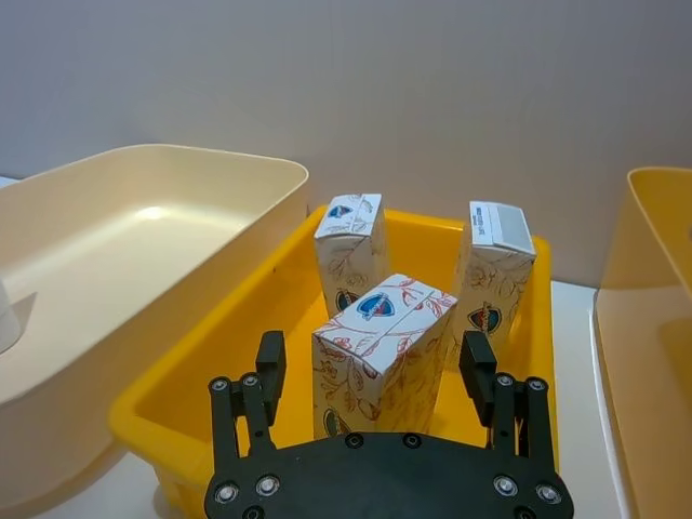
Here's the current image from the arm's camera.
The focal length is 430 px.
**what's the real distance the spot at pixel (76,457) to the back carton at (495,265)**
They're about 9.6 inches apart.

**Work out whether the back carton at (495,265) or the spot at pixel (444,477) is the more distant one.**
The back carton at (495,265) is further.

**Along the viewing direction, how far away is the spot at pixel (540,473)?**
4.4 inches or so.

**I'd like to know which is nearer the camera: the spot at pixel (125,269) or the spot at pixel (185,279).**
The spot at pixel (185,279), by the look of it.

